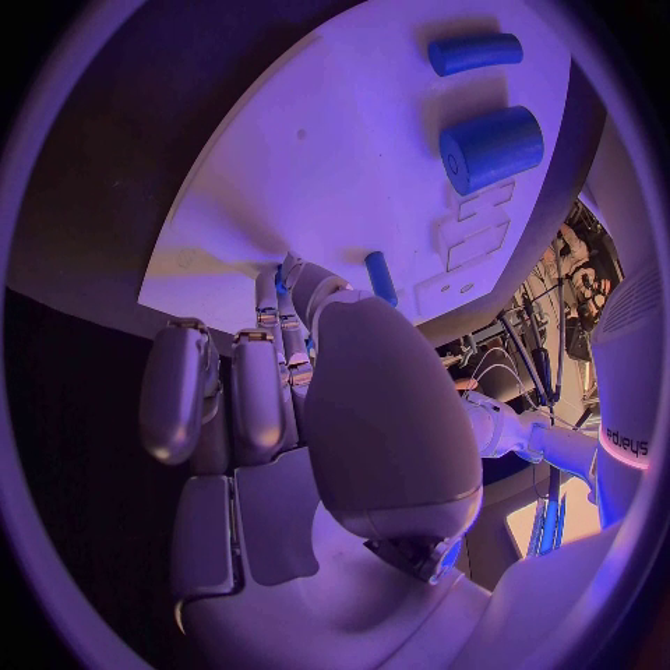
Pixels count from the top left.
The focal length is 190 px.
How far off is point (272, 225) from whoever took this picture?
About 4.6 inches
Let me know the depth of point (397, 155).
About 3.5 inches
Do you think point (351, 235) or point (429, 286) is closer to the camera?
Point (351, 235)
How much farther away does point (263, 228) sit than point (383, 161)?
About 1.0 inches
How far from the camera would you say point (447, 293) is?
About 9.7 inches
What's the as-the-crow-flies distance from point (263, 228) to point (351, 235)?
About 2.6 inches
